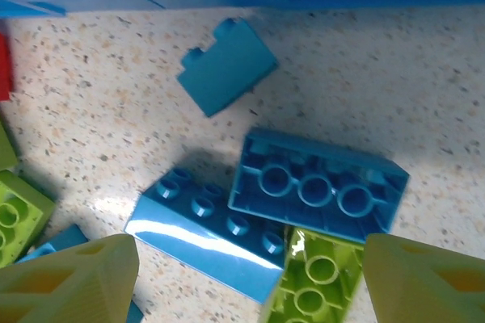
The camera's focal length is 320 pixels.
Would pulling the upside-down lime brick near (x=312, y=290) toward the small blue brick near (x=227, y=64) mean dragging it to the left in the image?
yes

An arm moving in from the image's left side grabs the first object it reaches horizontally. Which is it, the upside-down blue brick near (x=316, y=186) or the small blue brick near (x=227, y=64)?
the small blue brick

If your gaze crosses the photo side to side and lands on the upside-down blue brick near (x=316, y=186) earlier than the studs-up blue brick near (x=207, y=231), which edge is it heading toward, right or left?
left

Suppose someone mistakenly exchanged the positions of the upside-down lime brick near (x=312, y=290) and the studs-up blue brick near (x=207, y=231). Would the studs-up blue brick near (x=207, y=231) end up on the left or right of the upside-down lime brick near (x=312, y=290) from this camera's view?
right

